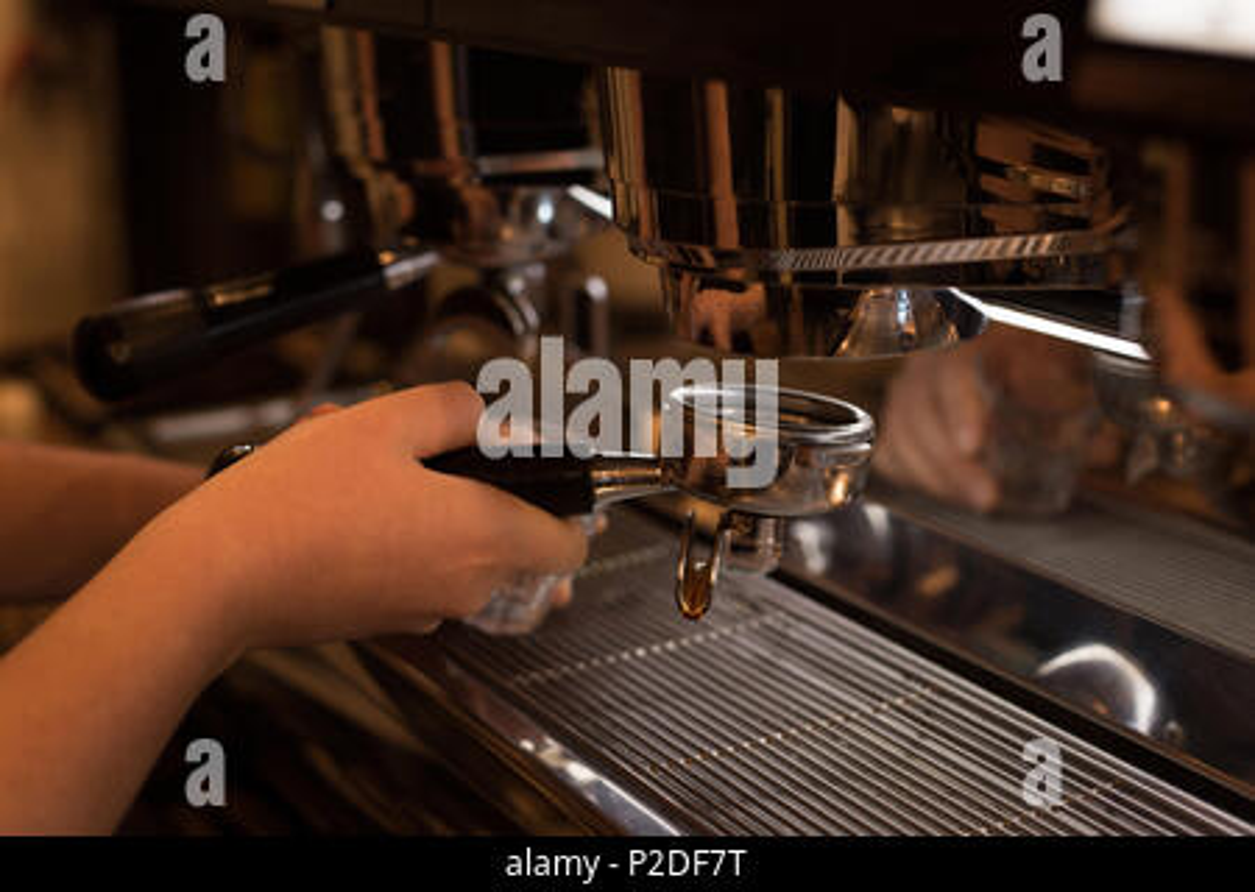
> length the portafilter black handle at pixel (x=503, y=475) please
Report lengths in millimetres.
Roughly 120 millimeters.
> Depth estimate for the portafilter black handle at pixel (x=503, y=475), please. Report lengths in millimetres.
Around 665 millimeters.
